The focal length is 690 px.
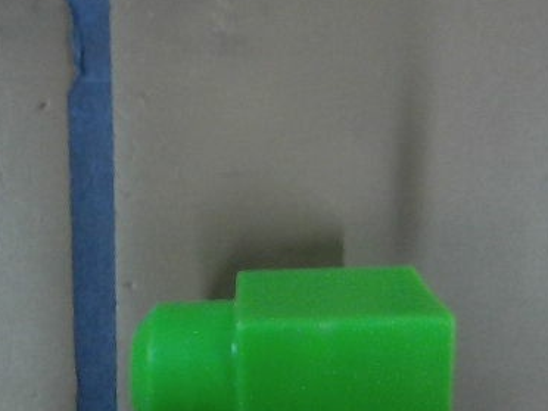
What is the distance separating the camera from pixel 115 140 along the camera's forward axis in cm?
15.5

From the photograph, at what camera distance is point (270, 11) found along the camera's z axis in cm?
15.2

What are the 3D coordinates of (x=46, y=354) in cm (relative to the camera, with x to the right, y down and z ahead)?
(-5.5, 3.6, 16.4)

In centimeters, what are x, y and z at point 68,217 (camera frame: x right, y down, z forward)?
(-4.8, 0.3, 15.8)

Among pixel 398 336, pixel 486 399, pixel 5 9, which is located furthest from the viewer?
pixel 486 399

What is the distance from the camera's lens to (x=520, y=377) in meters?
0.17

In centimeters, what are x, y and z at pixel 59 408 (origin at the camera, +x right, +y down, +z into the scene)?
(-5.3, 5.1, 16.7)

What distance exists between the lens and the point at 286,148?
15.8 cm

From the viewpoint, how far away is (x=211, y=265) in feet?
0.53

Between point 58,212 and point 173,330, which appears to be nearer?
point 173,330

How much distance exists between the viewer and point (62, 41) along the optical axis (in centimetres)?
15.0

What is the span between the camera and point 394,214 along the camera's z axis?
16.3cm

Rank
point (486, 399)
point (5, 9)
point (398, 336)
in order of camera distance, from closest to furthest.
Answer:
point (398, 336), point (5, 9), point (486, 399)

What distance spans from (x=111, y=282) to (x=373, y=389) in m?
0.07

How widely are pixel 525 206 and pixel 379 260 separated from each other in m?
0.04

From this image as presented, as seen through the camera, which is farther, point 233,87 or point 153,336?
point 233,87

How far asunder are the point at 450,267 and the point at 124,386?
0.277ft

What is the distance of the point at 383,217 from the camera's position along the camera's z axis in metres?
0.16

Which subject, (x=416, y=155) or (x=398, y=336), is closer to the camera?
(x=398, y=336)

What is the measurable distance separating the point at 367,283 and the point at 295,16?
0.200 ft

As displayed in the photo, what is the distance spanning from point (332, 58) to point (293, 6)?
0.56 inches

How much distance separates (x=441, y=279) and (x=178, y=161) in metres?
0.07

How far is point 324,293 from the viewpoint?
13.0cm
